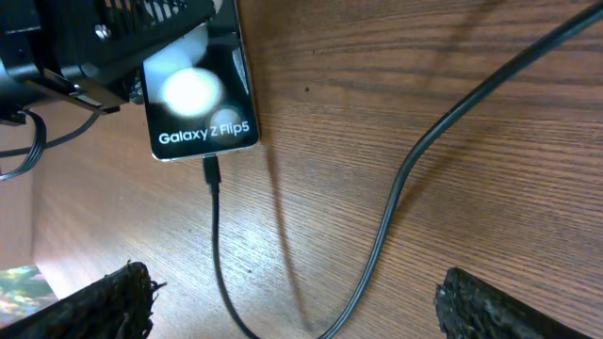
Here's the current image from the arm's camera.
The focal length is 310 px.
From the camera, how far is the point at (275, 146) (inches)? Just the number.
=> 8.2
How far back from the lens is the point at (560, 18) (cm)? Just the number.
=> 11.4
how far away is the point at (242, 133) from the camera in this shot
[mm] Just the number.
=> 210
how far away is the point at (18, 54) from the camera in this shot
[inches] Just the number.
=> 5.5
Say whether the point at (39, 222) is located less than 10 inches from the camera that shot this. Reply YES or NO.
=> NO.
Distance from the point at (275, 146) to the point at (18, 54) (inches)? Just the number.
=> 5.4
